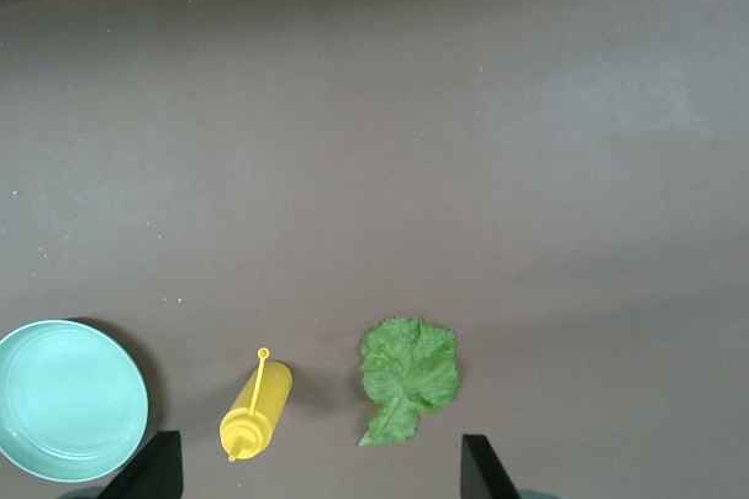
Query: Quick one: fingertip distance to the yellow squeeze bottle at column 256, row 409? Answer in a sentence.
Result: The Euclidean distance from the gripper fingertips to the yellow squeeze bottle at column 256, row 409 is 296 mm.
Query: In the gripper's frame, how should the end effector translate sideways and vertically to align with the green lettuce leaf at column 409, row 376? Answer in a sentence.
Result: The sideways and vertical offset from the gripper's axis to the green lettuce leaf at column 409, row 376 is 75 mm to the right and 106 mm down.
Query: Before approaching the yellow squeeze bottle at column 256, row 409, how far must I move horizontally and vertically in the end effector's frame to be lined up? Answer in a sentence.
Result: Aligning the claw with the yellow squeeze bottle at column 256, row 409 in the gripper frame takes 80 mm to the left and 99 mm down.
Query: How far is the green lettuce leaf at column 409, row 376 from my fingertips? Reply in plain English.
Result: Distance from the fingertips to the green lettuce leaf at column 409, row 376: 402 mm.
